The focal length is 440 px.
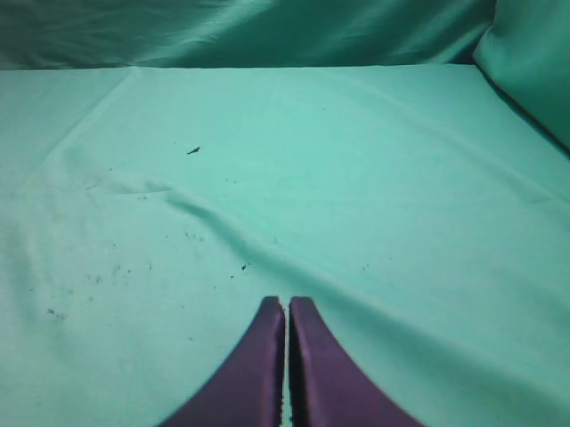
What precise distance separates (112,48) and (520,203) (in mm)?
604

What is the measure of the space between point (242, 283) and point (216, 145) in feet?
0.673

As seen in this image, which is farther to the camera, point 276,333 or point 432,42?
point 432,42

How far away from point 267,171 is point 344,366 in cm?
35.5

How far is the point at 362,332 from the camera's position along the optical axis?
0.278 metres

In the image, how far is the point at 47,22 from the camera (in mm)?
675

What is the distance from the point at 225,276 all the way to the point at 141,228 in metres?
0.097

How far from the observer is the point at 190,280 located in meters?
0.320

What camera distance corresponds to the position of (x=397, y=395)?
24.5 cm

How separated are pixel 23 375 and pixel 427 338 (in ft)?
0.806

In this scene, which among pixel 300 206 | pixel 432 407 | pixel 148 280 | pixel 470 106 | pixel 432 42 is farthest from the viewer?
pixel 432 42

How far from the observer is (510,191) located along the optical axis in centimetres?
38.2

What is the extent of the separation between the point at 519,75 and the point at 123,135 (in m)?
0.455

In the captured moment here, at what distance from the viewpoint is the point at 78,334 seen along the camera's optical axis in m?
0.287

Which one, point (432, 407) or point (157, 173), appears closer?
point (432, 407)

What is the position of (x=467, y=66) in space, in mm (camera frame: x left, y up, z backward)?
(-247, 180, -603)

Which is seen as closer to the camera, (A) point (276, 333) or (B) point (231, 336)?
(A) point (276, 333)

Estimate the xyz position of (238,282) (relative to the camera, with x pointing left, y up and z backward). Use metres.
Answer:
(0.035, -0.062, -0.317)

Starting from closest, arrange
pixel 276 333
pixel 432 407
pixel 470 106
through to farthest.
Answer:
pixel 276 333 → pixel 432 407 → pixel 470 106

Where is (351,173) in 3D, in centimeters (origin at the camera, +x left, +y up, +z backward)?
(-6.2, 2.3, -41.9)

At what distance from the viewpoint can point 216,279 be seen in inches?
12.60

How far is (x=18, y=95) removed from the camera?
0.618 metres

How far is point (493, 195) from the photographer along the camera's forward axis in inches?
14.96
